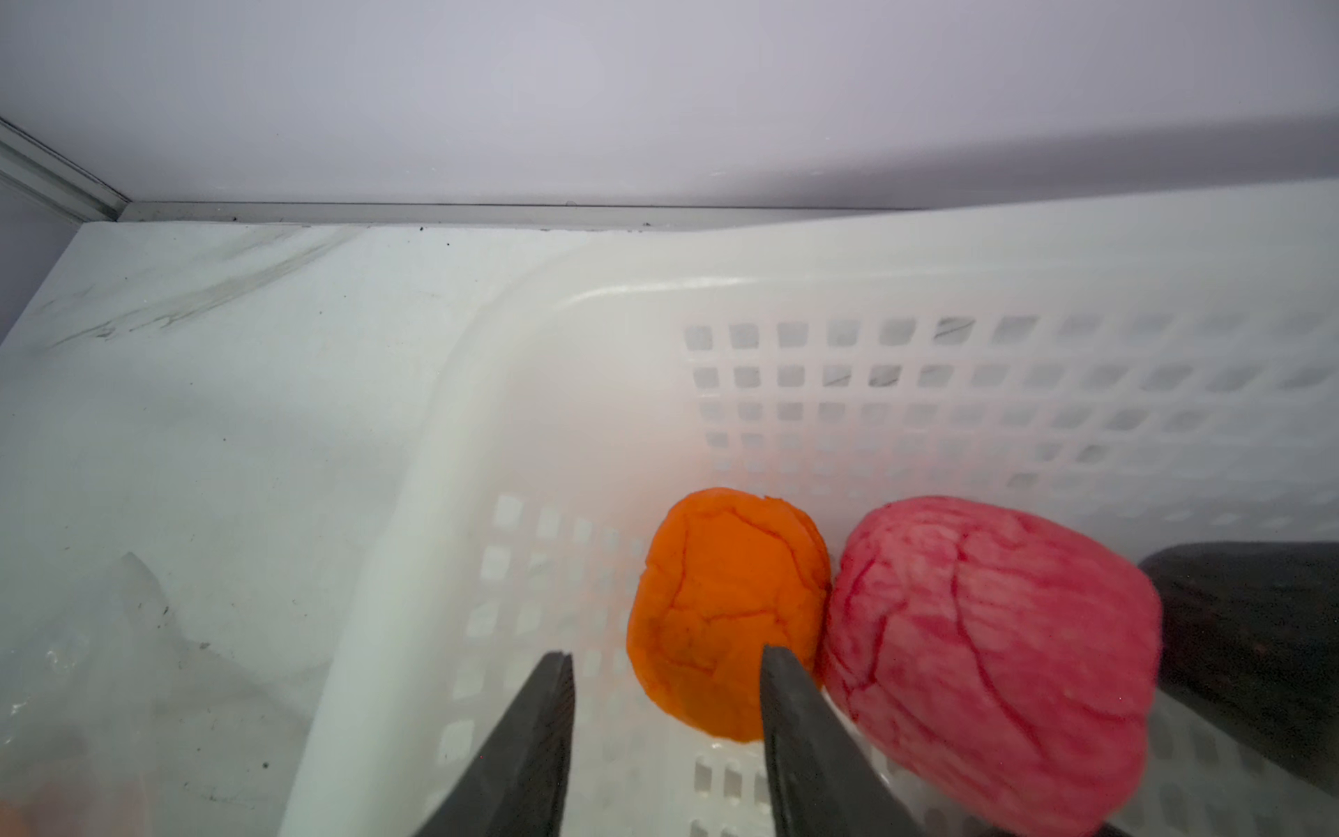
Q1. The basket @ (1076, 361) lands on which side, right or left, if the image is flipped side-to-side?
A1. left

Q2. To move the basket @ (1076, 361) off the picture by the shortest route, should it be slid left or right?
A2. right

